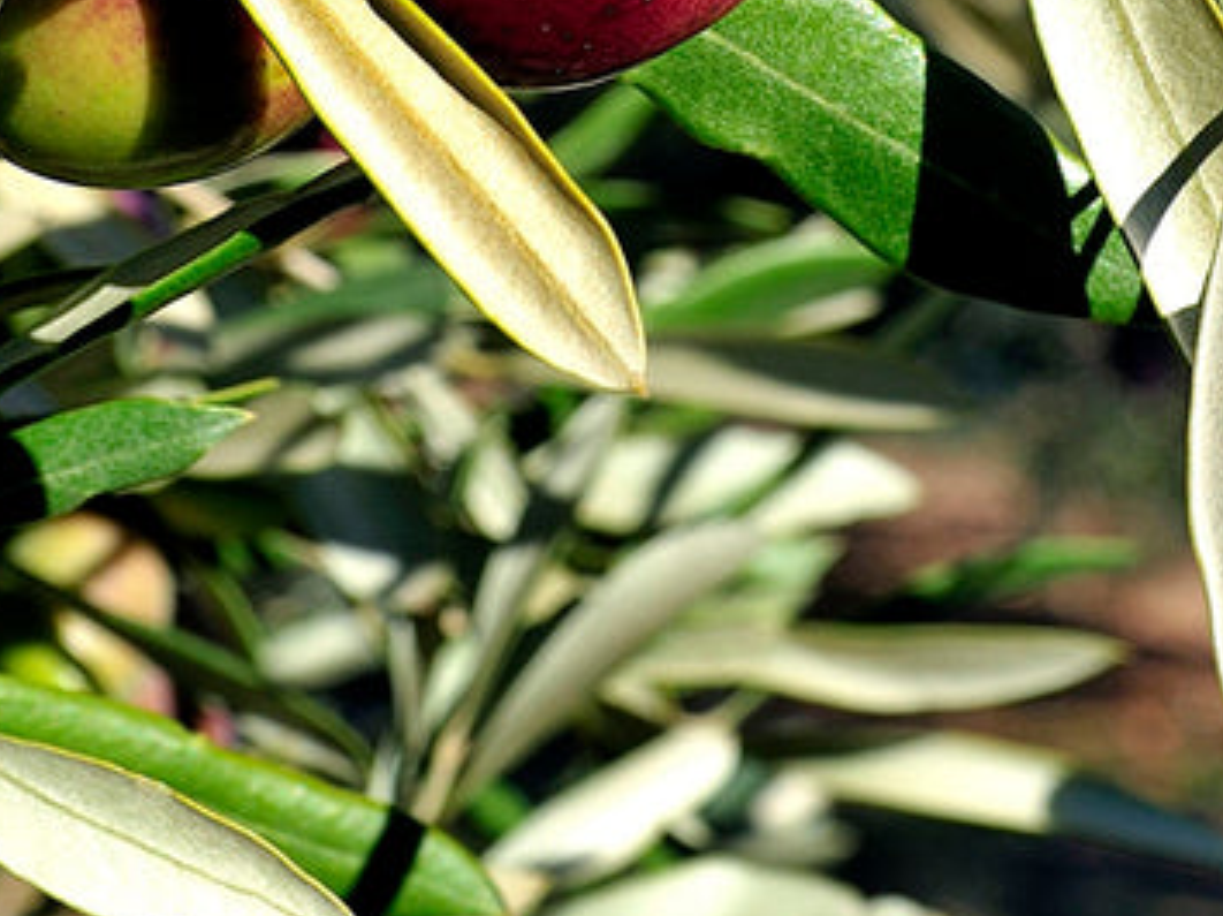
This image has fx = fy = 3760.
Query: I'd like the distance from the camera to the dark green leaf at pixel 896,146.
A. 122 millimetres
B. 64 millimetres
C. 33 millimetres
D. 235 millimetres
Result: D.
